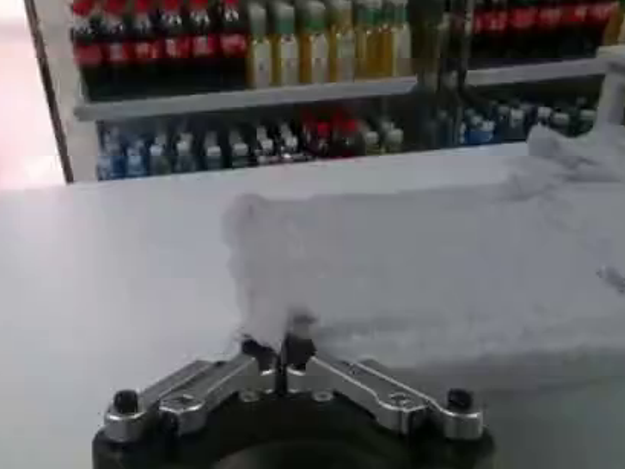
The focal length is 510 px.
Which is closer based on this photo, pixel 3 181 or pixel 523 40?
pixel 523 40

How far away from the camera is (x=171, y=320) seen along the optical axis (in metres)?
0.342

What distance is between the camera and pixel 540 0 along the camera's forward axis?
1.373 m

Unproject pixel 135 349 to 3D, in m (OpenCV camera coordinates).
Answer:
(-0.114, 0.074, 0.314)

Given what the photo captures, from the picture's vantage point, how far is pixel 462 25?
1.187m

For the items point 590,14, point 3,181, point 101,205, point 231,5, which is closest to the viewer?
point 101,205

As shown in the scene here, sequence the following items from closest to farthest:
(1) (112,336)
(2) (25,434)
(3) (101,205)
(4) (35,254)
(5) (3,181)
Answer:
(2) (25,434) → (1) (112,336) → (4) (35,254) → (3) (101,205) → (5) (3,181)

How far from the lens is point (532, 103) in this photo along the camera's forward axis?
1572 millimetres

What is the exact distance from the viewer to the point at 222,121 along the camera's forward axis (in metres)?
1.511

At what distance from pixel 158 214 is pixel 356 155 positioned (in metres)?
0.994

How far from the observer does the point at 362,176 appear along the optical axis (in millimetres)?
566

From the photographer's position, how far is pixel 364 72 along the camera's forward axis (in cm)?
134.2

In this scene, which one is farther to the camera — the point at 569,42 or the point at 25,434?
the point at 569,42

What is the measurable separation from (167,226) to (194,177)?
12.0 cm

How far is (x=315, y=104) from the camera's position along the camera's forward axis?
149.5 centimetres

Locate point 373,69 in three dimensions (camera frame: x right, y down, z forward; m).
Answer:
(0.155, -0.434, 1.345)

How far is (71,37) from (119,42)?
11.9cm

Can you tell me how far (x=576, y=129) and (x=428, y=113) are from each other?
48.3cm

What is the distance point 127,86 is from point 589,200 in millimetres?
1099

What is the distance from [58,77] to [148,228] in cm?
89.5

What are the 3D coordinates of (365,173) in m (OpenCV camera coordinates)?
(0.057, -0.068, 0.575)

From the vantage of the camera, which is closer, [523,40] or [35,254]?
[35,254]

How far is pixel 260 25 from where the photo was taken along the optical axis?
123.8cm
